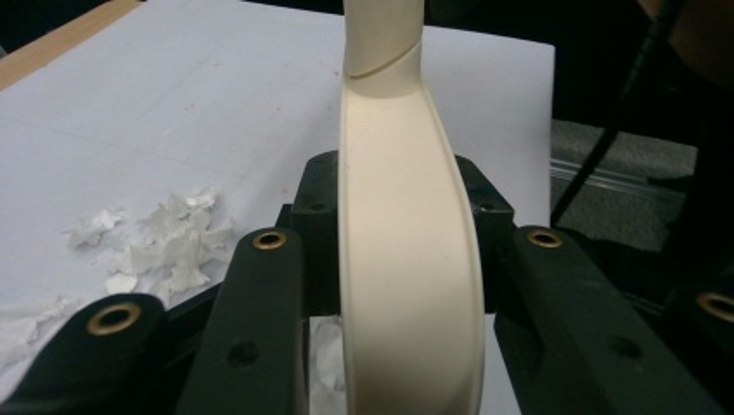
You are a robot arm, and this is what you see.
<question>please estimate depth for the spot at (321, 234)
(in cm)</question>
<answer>8.3 cm</answer>
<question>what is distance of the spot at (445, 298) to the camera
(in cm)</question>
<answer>6.9 cm</answer>
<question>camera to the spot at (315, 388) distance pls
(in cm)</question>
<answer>18.7 cm</answer>
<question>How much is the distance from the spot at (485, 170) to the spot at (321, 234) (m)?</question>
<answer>0.230 m</answer>
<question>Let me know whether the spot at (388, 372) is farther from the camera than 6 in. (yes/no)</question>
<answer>No</answer>
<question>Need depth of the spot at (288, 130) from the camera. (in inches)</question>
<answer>12.5 in</answer>
